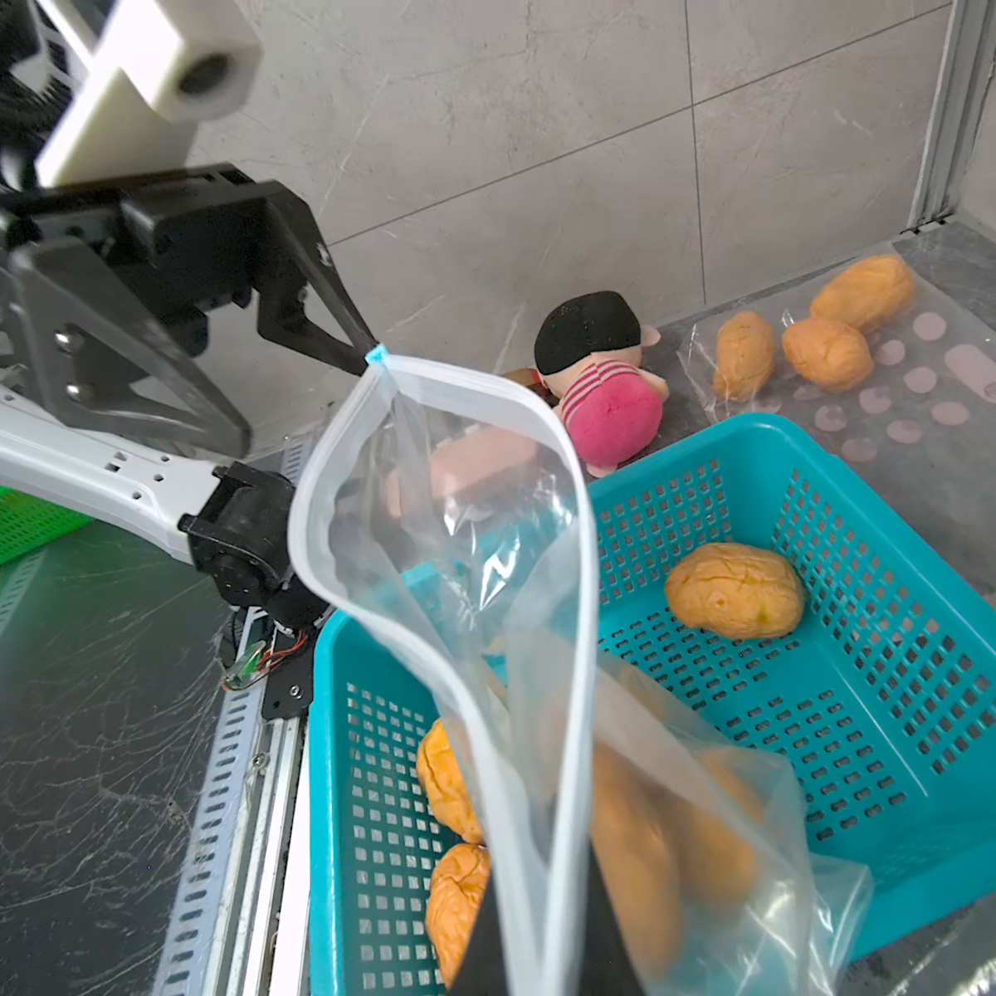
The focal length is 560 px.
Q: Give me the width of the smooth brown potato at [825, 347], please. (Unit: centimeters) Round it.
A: 7 cm
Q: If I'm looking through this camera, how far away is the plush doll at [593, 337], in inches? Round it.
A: 22 in
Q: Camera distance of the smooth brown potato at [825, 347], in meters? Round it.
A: 0.49 m
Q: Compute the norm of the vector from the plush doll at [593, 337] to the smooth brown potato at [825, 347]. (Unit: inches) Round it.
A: 8 in
